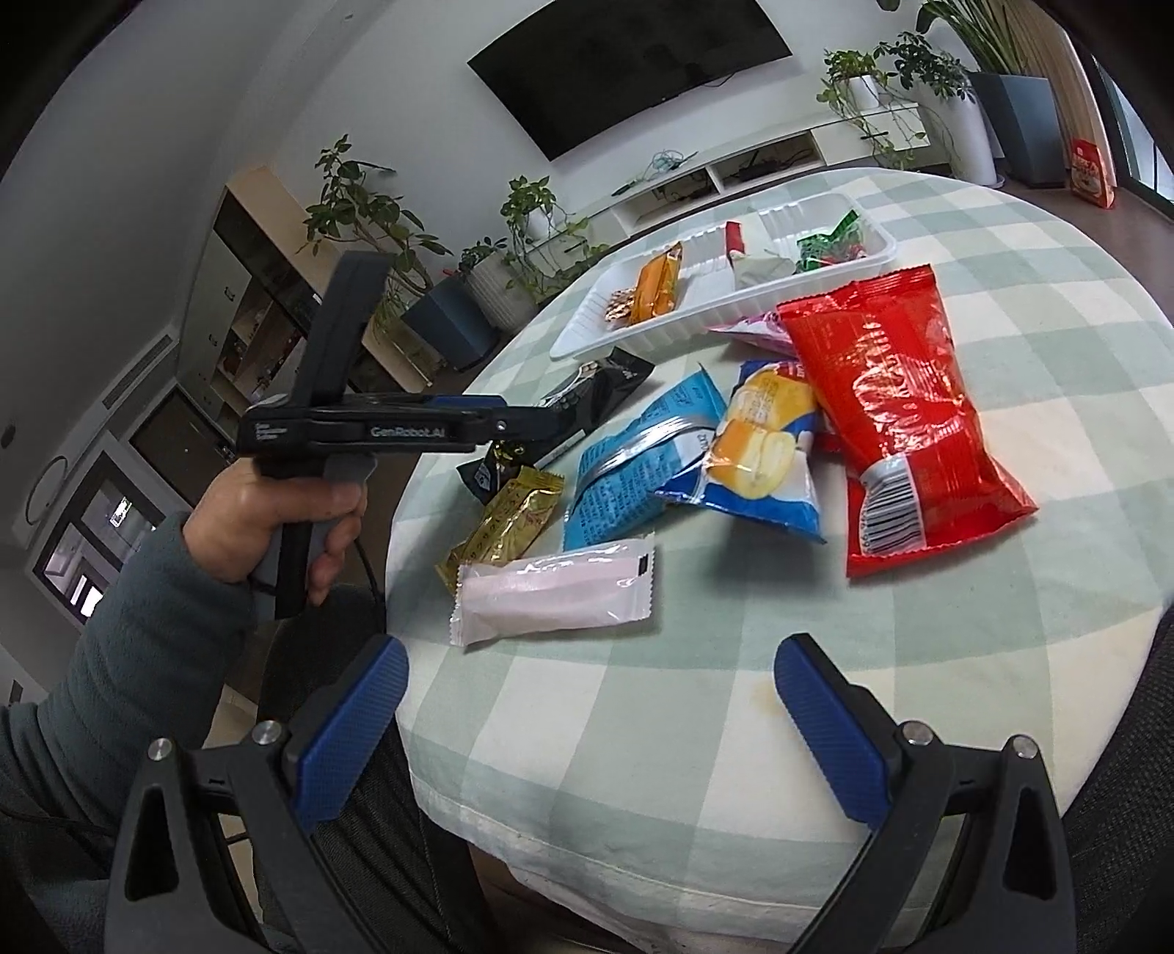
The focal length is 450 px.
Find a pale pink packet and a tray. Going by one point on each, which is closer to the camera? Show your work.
Pale pink packet: at (588, 588), depth ≈ 18.4 cm
Tray: at (703, 306), depth ≈ 26.6 cm
Compare the depths: 18.4 < 26.6
Answer: pale pink packet
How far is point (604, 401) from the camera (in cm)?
28.3
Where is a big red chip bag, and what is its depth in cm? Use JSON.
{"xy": [874, 346], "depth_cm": 13.5}
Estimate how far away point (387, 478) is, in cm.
228.0
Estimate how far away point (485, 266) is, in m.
2.052
